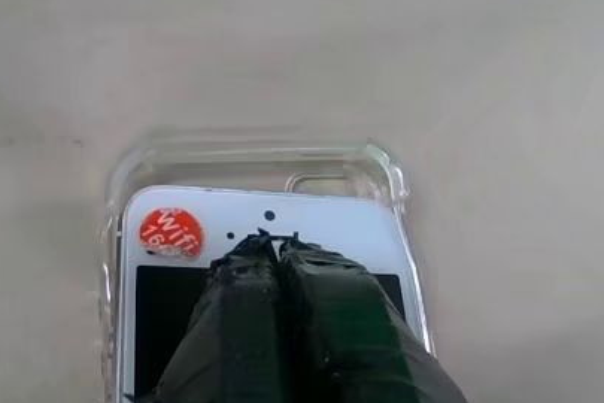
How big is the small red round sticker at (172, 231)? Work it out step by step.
True size ≈ 1.1 cm
Edge pixels: (141, 227), (203, 236)
Size in the image = √((203 - 141)² + (236 - 227)²) = 63 px
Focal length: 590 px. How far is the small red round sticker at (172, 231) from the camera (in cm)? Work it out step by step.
Depth = focal length · true size / size in the image = 590 · 1.1 / 63 = 10.3 cm
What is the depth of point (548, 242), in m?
0.118
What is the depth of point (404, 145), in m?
0.124
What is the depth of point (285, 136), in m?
0.122
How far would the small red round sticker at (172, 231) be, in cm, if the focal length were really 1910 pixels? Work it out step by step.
Depth = focal length · true size / size in the image = 1910 · 1.1 / 63 = 33.3 cm
